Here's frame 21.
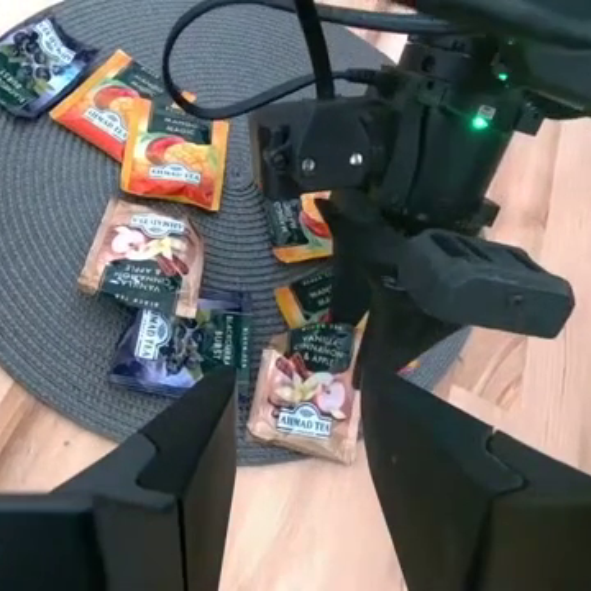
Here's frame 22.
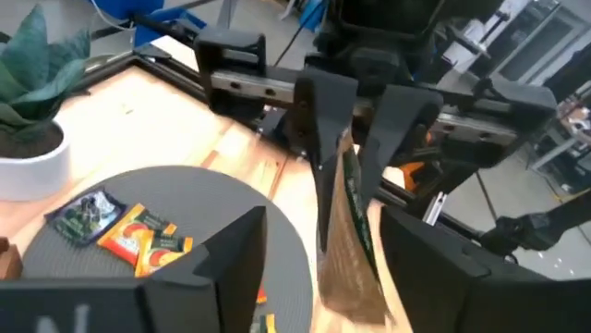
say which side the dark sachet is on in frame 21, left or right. left
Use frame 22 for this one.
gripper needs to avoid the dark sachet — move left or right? right
